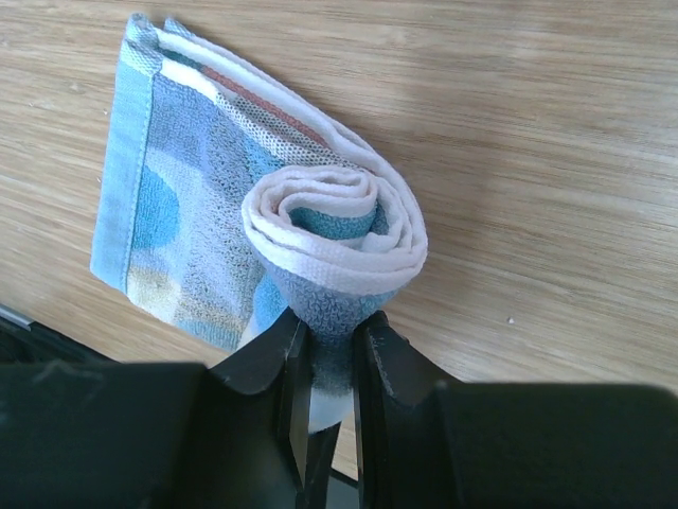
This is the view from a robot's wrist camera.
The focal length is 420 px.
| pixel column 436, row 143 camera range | 139 millimetres |
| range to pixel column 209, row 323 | 196 millimetres |
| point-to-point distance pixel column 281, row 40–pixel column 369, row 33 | 34 millimetres |
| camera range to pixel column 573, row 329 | 147 millimetres |
